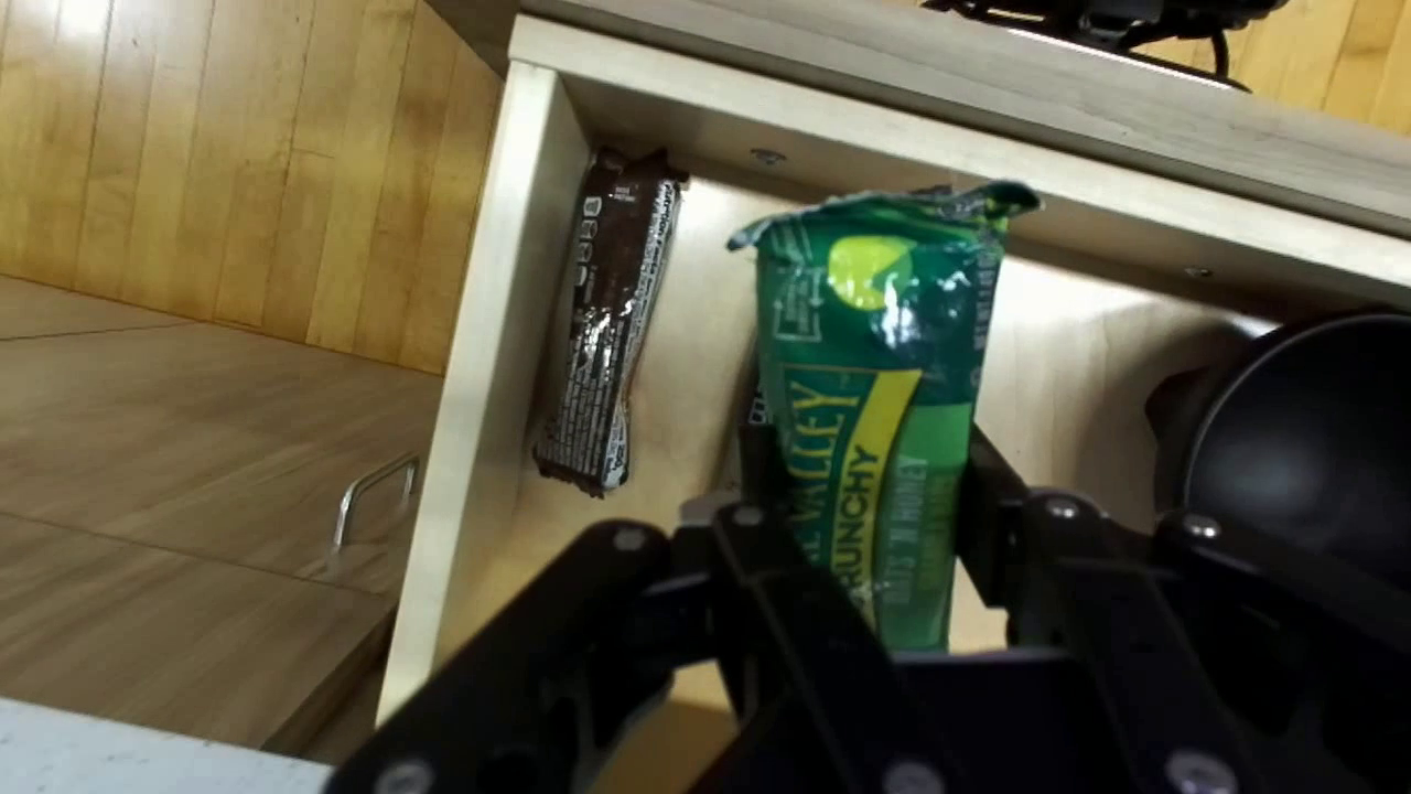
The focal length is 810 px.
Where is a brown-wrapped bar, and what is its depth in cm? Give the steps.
Pixel: (607, 320)
Endpoints: (574, 485), (639, 157)
Size in pixels = sqrt((639 - 574)^2 + (485 - 157)^2) = 334 px
Real size: about 12.4 cm
Depth = focal length * real size / size in pixels = 810 * 12.4 / 334 = 30.1 cm
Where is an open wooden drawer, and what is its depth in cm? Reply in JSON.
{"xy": [469, 364], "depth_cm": 23.5}
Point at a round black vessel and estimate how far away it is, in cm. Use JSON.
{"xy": [1312, 442], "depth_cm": 29.9}
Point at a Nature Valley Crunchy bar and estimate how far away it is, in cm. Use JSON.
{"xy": [881, 420], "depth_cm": 14.6}
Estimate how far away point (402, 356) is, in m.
1.034
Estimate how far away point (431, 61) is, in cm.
100.7
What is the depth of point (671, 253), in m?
0.320
